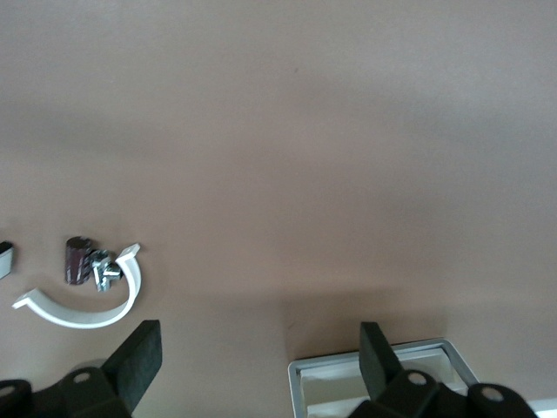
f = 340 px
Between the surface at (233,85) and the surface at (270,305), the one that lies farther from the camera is the surface at (270,305).
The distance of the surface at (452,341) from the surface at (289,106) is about 501 mm.
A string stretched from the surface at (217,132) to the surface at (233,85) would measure 57 mm.
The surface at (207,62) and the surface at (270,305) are 351 mm apart.
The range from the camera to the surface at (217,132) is 400 mm.
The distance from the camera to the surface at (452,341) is 593 mm.
